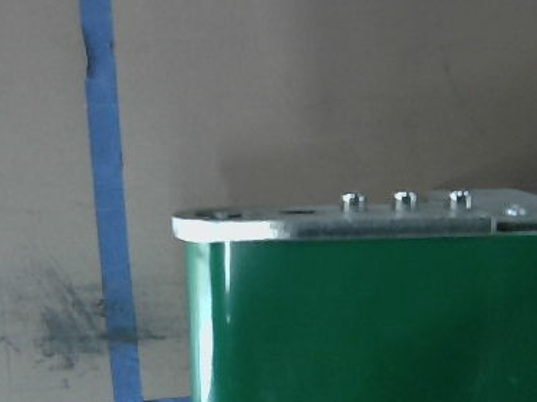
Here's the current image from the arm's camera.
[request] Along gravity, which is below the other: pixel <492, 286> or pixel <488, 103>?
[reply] Pixel <488, 103>
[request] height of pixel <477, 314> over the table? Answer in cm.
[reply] 6.9 centimetres
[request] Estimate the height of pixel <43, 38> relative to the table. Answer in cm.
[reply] 0.0 centimetres
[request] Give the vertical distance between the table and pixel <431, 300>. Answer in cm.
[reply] 7.0 centimetres
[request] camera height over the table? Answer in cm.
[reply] 23.7 centimetres
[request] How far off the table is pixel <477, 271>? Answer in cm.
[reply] 7.0 centimetres
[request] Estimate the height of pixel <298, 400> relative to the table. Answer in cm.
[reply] 7.0 centimetres
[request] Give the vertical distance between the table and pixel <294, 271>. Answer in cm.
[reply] 7.1 centimetres
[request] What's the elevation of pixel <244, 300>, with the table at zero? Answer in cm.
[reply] 7.2 centimetres
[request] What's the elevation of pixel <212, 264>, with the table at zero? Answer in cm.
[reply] 7.2 centimetres
